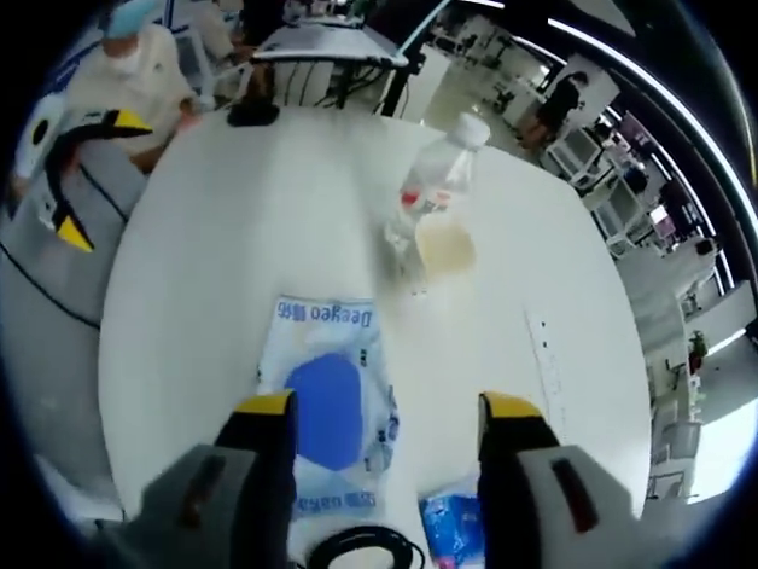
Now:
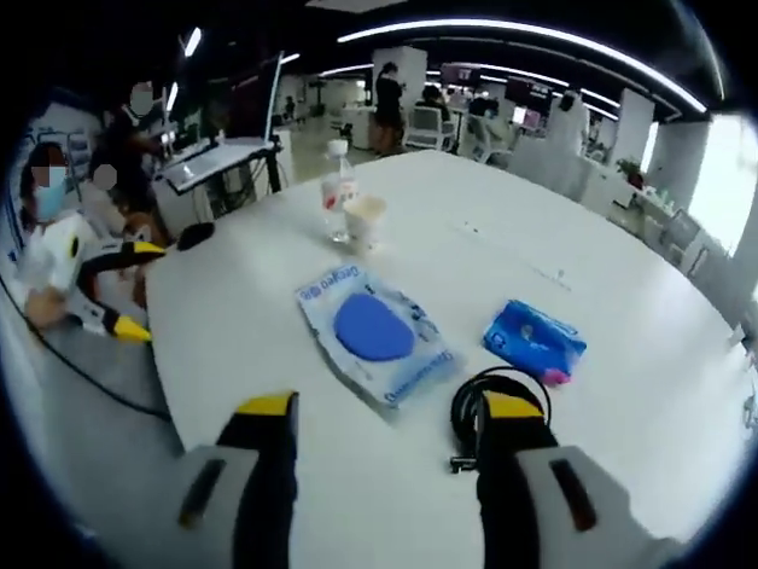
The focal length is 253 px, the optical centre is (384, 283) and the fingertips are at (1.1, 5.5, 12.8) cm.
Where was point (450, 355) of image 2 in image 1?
[374, 501]
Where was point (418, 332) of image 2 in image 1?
[366, 455]
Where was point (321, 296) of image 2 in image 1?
[301, 325]
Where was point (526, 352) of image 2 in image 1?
[447, 539]
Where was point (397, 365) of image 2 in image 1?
[314, 473]
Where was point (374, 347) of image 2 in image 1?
[309, 439]
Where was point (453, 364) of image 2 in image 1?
[367, 511]
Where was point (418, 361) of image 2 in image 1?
[336, 485]
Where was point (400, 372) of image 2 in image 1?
[309, 484]
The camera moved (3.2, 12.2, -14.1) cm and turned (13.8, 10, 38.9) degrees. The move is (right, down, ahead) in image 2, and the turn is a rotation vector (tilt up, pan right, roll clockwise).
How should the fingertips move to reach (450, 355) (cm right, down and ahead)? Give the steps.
Match in image 1: (374, 501)
Lens distortion: too large to triangulate
Estimated depth ≈ 26.2 cm
Right of the camera ≈ 7.2 cm
Down from the camera ≈ 7.9 cm
Offset = (right, down, depth) - fingertips = (7.2, 7.9, 26.2) - (1.1, 5.5, 12.8) = (6.1, 2.4, 13.4) cm
If I closed now, would that point be between the fingertips? no
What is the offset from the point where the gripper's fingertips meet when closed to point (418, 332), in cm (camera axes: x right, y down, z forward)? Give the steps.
Match in image 1: (366, 455)
Lens distortion: too large to triangulate
Estimated depth ≈ 29.5 cm
Right of the camera ≈ 4.0 cm
Down from the camera ≈ 5.9 cm
Offset = (right, down, depth) - fingertips = (4.0, 5.9, 29.5) - (1.1, 5.5, 12.8) = (2.9, 0.4, 16.7) cm
If I closed now, would that point be between the fingertips? no
